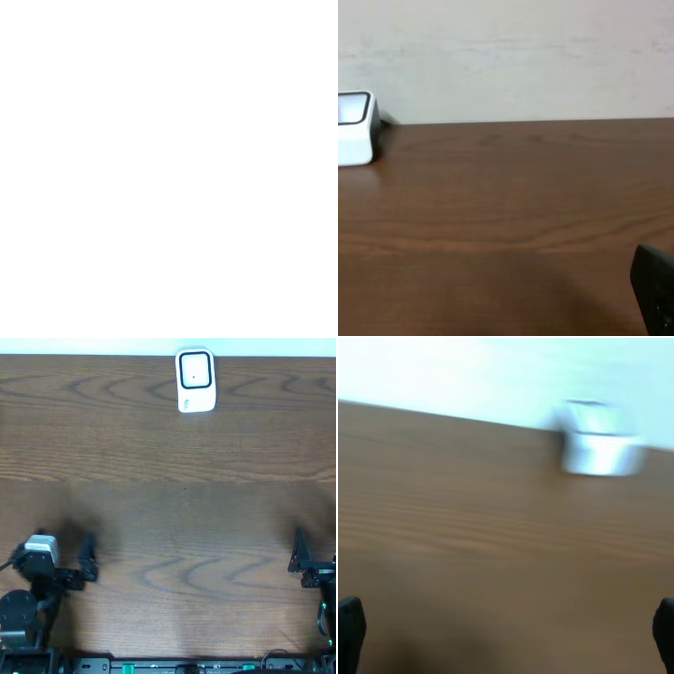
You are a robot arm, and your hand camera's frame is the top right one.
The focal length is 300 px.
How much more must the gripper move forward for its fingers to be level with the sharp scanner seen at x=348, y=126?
That'd be 0.366 m.
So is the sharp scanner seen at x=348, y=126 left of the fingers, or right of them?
I'd say left.
